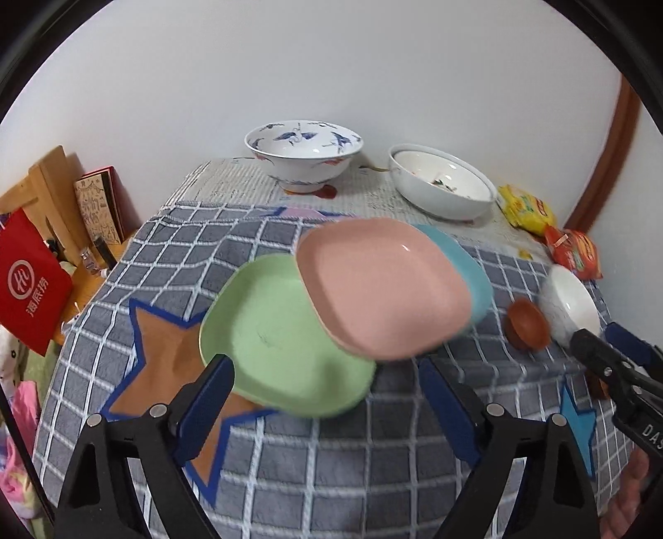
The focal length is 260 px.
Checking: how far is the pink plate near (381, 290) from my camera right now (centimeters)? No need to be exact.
23 centimeters

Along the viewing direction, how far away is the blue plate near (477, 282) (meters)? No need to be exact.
0.26 meters

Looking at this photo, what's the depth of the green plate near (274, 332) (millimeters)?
224 millimeters

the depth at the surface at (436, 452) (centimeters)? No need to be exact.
17 centimeters

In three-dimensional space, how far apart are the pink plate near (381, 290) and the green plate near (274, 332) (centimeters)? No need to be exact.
10 centimeters

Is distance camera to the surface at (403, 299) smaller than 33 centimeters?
Yes

